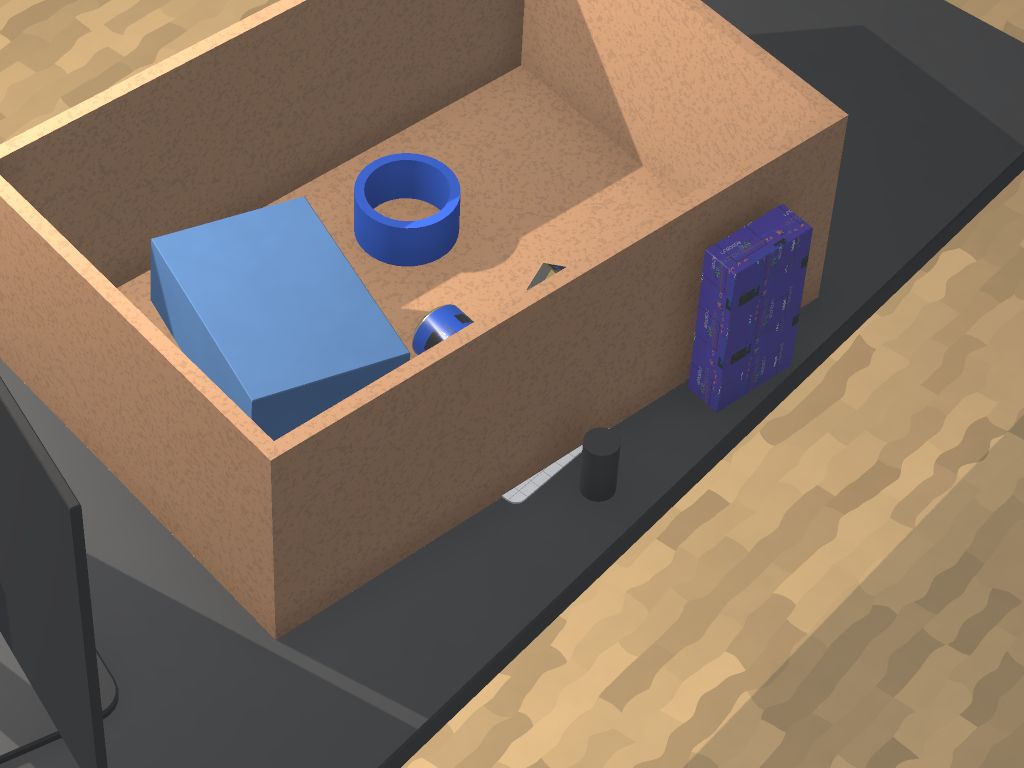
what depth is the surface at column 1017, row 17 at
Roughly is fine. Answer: 4.3 m
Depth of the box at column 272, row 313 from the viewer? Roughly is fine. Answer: 2.5 m
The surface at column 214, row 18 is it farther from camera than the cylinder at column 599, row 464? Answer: Yes
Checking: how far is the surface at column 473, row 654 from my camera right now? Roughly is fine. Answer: 2.5 m
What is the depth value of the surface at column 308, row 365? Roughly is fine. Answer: 2.5 m
